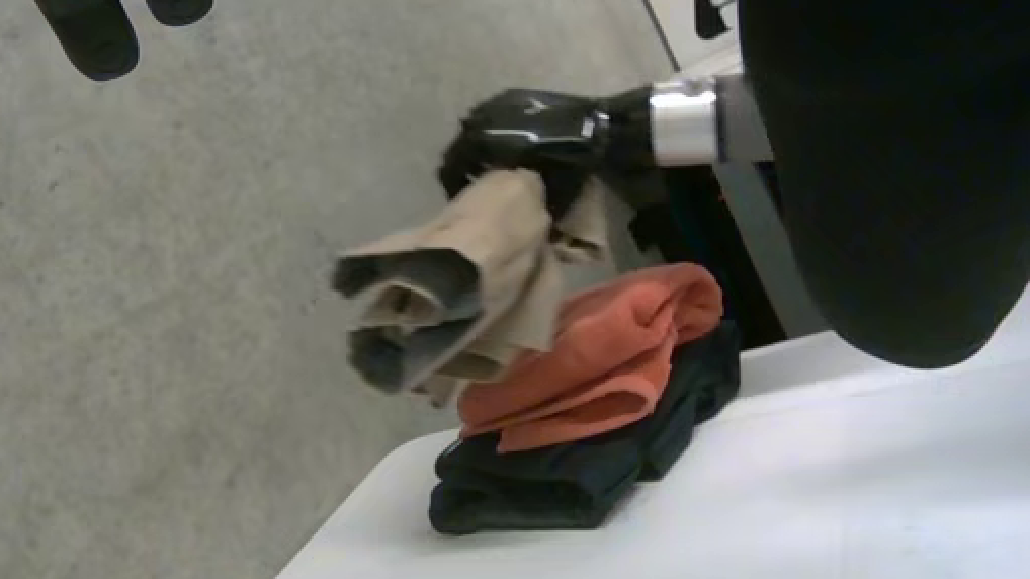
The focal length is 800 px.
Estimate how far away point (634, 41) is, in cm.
241.7
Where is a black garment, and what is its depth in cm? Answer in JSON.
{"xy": [565, 486], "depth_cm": 59.9}
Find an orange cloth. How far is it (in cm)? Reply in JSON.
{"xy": [602, 377], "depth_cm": 62.5}
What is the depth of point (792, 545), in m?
0.470
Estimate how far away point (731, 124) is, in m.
0.549
